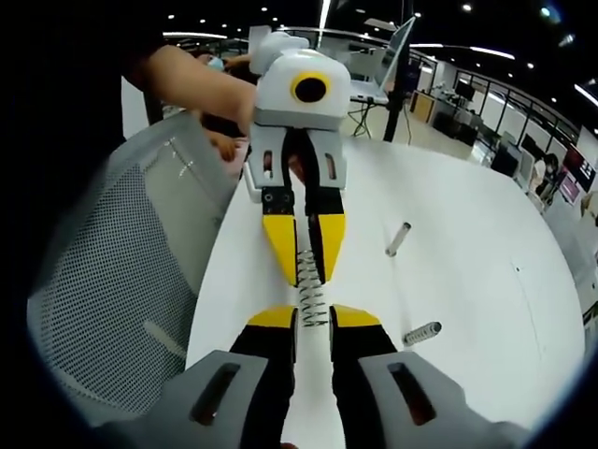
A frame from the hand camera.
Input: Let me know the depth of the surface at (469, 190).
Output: 418 mm
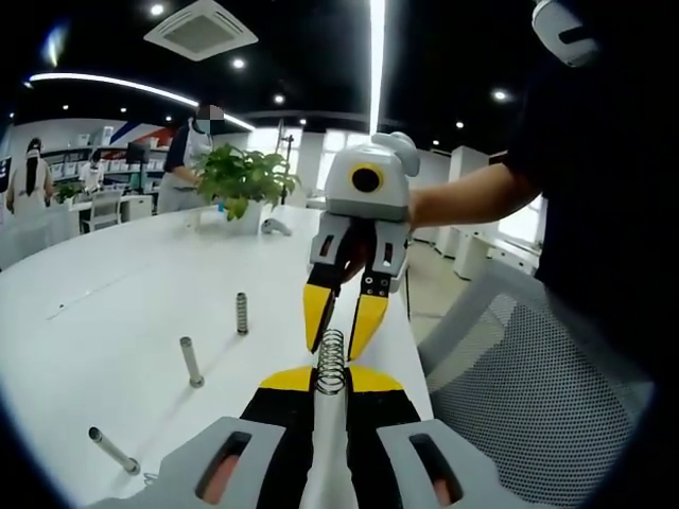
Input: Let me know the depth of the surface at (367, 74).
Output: 2569 mm
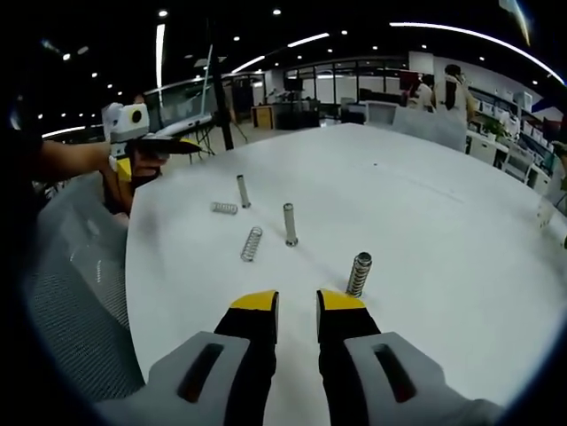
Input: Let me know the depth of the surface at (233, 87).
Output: 4987 mm
